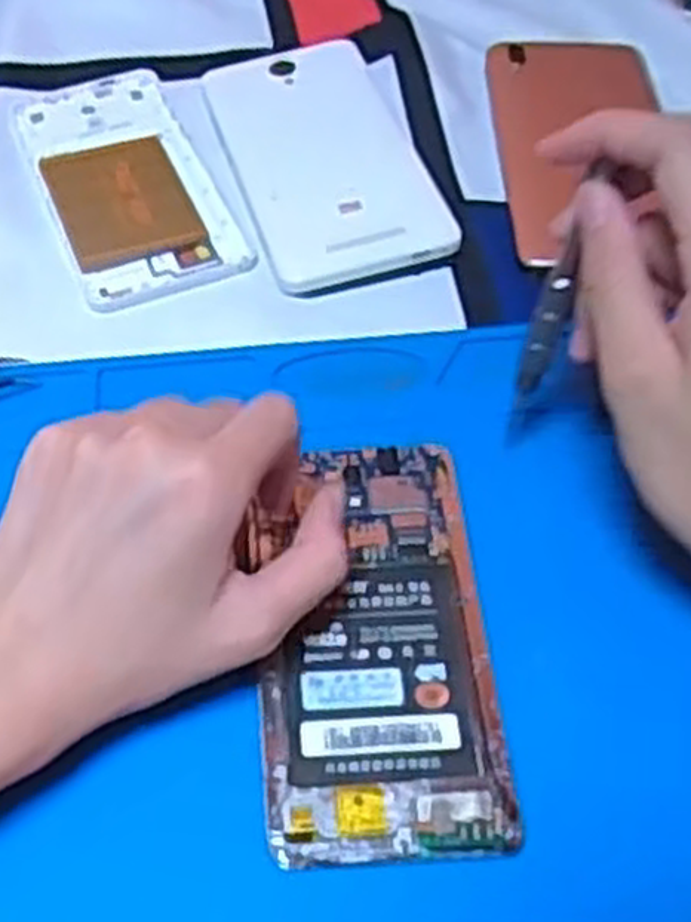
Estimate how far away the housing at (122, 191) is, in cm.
50.3
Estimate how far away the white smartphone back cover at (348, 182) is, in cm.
50.0
